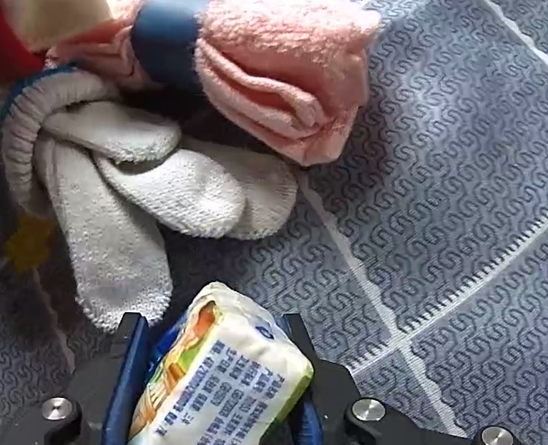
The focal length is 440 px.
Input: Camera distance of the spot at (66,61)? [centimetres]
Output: Looks like 13.3 centimetres.
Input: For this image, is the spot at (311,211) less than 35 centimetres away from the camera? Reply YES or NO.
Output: YES
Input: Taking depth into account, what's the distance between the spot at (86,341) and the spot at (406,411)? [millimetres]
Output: ~113 millimetres
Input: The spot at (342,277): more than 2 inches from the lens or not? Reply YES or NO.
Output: YES
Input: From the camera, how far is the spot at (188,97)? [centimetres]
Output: 16.0 centimetres, roughly.
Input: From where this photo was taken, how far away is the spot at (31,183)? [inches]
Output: Depth: 5.0 inches.
